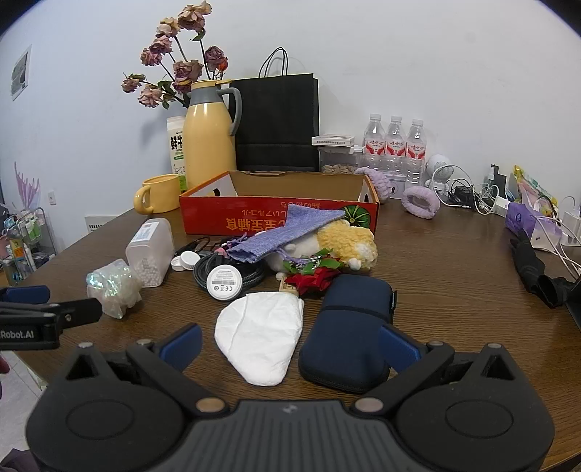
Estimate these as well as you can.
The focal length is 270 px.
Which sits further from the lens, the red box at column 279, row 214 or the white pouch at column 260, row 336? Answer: red box
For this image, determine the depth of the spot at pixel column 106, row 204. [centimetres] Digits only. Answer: 108.1
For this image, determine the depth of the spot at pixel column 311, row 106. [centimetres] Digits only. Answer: 62.4
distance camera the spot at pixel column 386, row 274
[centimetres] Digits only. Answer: 34.5
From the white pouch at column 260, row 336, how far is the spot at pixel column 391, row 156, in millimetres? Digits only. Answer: 673
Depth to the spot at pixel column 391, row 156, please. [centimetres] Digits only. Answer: 69.8
